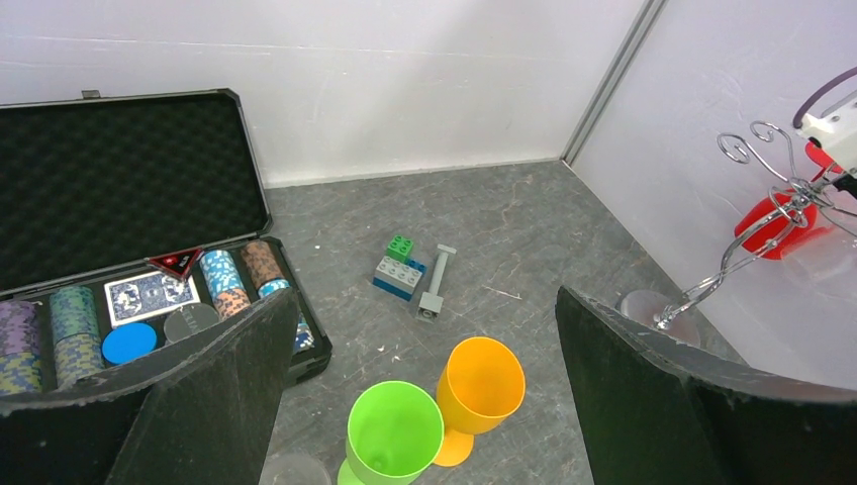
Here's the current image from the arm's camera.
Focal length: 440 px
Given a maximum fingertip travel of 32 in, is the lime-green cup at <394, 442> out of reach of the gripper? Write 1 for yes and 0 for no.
0
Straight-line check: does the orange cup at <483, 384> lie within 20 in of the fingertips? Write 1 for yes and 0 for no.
1
